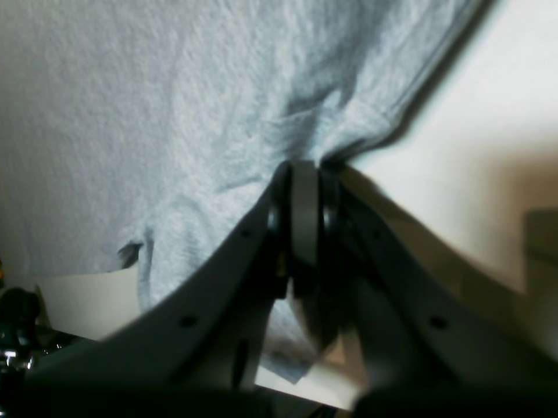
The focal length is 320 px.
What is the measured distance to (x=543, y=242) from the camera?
0.272ft

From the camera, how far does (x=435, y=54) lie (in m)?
0.08

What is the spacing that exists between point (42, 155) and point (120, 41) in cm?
22.0

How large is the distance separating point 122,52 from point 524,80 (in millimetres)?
215

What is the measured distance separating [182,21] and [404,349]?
0.17 m

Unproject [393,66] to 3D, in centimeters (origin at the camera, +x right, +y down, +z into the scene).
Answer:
(3.3, -4.2, 8.9)

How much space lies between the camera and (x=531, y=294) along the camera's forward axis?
8.8cm

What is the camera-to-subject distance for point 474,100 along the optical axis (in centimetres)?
8.7

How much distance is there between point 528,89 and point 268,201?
0.08 meters

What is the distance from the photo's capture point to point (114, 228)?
0.895 ft

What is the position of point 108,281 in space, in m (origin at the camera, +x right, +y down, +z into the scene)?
(-0.155, 0.066, 0.310)

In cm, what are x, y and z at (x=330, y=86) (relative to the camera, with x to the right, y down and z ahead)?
(1.7, -4.0, 10.2)

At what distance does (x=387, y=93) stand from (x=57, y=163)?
1.137 ft

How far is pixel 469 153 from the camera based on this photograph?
9.1 centimetres

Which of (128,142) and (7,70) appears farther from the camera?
(7,70)

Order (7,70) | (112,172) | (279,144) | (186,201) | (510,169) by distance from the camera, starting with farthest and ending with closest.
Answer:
(7,70) → (112,172) → (186,201) → (279,144) → (510,169)

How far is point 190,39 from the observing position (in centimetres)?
15.0

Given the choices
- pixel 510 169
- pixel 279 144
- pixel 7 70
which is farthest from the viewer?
pixel 7 70

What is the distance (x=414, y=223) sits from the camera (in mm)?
106

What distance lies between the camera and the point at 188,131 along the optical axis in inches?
6.37

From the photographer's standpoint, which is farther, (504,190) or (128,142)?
(128,142)

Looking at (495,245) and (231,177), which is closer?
(495,245)

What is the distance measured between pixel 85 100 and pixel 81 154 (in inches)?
1.96
